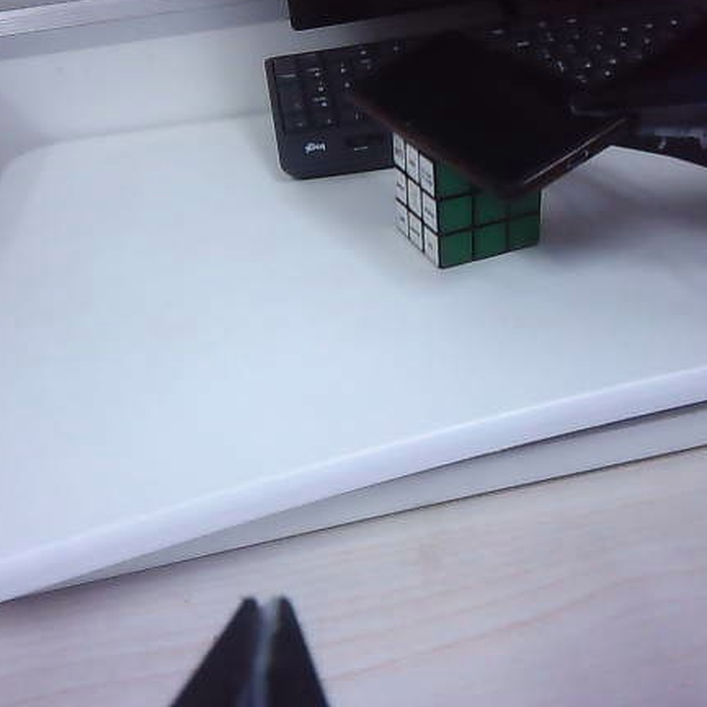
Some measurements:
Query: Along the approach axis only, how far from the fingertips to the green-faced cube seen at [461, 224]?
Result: About 277 millimetres
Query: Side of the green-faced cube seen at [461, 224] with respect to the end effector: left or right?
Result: Right
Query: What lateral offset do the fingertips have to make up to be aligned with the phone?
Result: Right 77 millimetres
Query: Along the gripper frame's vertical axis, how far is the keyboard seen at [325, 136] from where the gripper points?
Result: Down 56 millimetres
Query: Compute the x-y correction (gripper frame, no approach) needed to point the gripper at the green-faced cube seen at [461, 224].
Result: Right 65 millimetres, then down 57 millimetres
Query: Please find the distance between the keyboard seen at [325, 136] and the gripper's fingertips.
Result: About 437 millimetres
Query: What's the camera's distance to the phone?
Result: About 344 millimetres
